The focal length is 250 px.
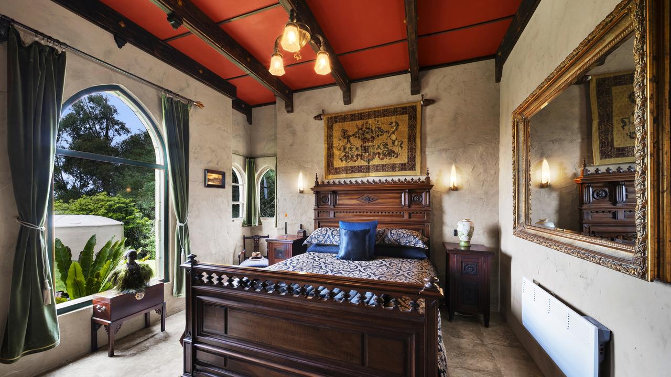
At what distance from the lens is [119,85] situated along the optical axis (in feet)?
9.24

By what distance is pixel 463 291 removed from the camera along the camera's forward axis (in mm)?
3066

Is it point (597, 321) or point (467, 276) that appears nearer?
point (597, 321)

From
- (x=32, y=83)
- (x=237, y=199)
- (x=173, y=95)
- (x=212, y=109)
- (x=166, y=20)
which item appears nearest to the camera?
(x=32, y=83)

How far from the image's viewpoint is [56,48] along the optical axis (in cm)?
227

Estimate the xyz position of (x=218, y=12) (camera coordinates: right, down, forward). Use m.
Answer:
(-1.24, -1.87, 2.66)

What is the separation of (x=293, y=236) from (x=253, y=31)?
295cm

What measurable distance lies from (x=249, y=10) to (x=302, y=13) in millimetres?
587

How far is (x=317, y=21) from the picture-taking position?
2.84 m

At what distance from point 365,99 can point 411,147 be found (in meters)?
1.13

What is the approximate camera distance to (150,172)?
3248 mm

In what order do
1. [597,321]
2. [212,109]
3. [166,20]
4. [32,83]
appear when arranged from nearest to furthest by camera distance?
[597,321] < [32,83] < [166,20] < [212,109]

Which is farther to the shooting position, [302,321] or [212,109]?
[212,109]

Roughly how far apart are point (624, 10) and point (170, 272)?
4.63 meters

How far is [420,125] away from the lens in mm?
3814

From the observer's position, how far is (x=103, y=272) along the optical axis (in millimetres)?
2711

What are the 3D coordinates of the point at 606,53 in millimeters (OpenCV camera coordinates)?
(1498, -748, 1385)

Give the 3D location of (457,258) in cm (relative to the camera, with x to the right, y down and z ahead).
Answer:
(151, 87, 310)

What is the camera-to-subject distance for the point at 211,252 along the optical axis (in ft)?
13.0

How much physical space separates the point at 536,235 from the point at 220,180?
13.7ft

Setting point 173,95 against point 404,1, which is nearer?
point 404,1

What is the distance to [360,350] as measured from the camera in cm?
158

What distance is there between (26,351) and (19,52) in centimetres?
241
